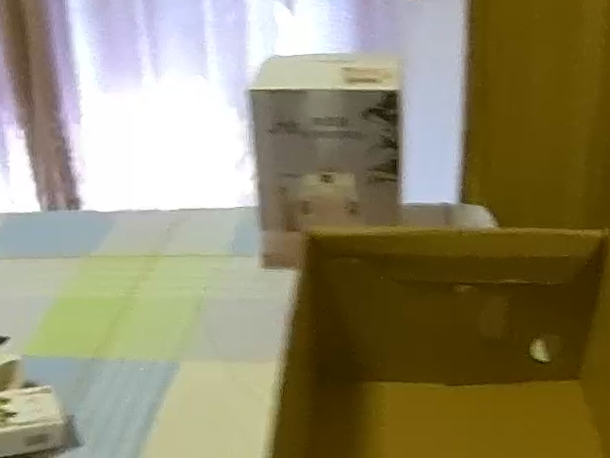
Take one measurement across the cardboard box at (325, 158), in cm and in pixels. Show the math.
Physical size ≈ 12.7 cm
Edges: (256, 162), (400, 155)
Size in pixels = √((400 − 256)² + (162 − 155)²) = 144 px
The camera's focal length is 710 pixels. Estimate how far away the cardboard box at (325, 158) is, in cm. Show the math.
Depth = focal length × physical size / size in pixels = 710 × 12.7 / 144 = 62.6 cm
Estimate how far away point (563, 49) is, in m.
0.650
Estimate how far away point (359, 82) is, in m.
0.569
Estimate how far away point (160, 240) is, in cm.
74.9
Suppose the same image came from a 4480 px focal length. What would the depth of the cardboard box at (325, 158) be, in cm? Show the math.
Depth = focal length × physical size / size in pixels = 4480 × 12.7 / 144 = 395.1 cm
